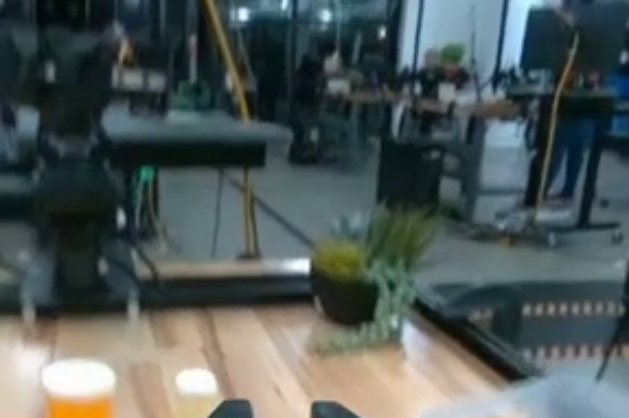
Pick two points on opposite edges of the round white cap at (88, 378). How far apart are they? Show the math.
Actual size ≈ 4.6 cm
Edge pixels: (42, 378), (115, 378)
Apparent size = 115 - 42 = 73 px
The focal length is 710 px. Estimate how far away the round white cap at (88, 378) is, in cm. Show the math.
Distance = focal length · actual size / apparent size = 710 · 4.6 / 73 = 44.7 cm
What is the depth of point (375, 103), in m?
4.859
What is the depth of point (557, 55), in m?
4.215
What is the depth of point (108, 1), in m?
0.574
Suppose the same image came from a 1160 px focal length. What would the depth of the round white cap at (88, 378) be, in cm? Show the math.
Distance = focal length · actual size / apparent size = 1160 · 4.6 / 73 = 73.1 cm
